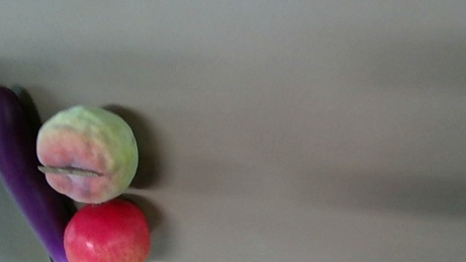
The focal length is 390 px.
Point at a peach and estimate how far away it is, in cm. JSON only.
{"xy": [87, 147], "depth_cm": 30.3}
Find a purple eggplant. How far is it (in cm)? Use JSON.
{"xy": [6, 120], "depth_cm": 35.3}
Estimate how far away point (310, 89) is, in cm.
29.8
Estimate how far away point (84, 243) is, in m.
0.345
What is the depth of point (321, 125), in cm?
30.8
